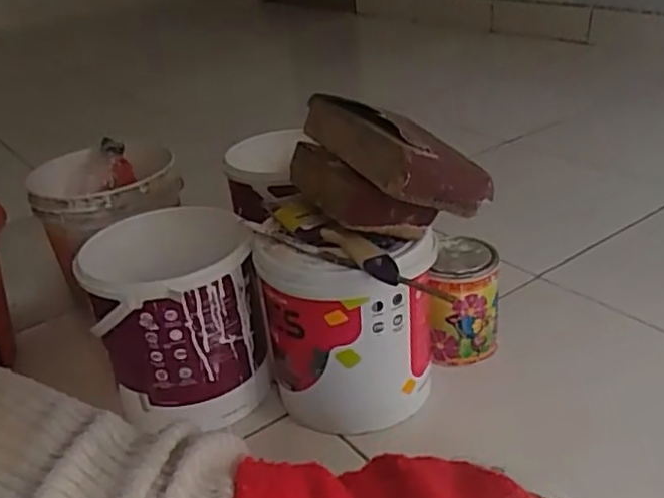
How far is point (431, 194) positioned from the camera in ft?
1.890

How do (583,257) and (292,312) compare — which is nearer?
(292,312)

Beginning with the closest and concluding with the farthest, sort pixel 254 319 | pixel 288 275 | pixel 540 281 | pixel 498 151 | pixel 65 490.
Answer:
pixel 65 490
pixel 288 275
pixel 254 319
pixel 540 281
pixel 498 151

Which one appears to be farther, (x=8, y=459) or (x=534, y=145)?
(x=534, y=145)

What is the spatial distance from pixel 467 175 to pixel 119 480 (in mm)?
427

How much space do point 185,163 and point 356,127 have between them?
0.928 m

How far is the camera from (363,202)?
60.6 centimetres

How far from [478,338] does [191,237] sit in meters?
0.342

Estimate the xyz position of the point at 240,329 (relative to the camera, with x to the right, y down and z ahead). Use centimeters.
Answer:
(-9.5, 8.4, 70.3)

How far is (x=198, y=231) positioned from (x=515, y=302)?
44.7 cm

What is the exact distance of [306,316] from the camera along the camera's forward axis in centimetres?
64.5

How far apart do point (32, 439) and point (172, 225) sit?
54.5 cm

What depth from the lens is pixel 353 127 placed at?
66.0 centimetres

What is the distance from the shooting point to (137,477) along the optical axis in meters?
0.211

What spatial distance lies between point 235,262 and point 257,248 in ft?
0.090

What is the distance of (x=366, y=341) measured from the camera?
25.53 inches

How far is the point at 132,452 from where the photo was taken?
221 millimetres

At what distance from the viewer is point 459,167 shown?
0.572 metres

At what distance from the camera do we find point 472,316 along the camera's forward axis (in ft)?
2.484

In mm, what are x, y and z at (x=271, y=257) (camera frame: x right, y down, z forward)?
(-57, 8, 648)

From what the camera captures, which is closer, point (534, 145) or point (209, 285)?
point (209, 285)

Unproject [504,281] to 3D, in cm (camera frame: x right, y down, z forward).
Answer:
(23.8, 4.5, 93.0)

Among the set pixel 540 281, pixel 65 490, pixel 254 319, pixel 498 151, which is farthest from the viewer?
pixel 498 151
